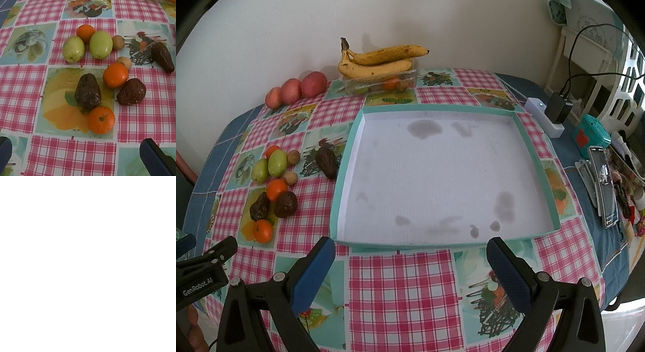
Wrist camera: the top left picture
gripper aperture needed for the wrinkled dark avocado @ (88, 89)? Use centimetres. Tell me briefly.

Somewhere near 3.8 cm.

